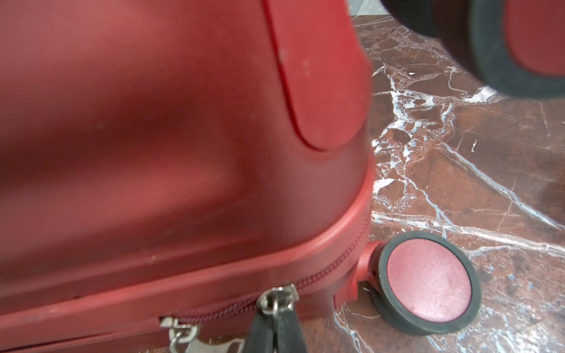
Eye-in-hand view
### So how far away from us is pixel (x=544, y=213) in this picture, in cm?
19.9 cm

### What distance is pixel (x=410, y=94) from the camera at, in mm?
327 mm

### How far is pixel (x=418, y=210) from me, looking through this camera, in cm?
22.4 cm

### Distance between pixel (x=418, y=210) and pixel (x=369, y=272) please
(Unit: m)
0.099 m

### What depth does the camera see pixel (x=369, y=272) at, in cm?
16.0 cm

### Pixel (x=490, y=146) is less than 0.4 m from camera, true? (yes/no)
yes

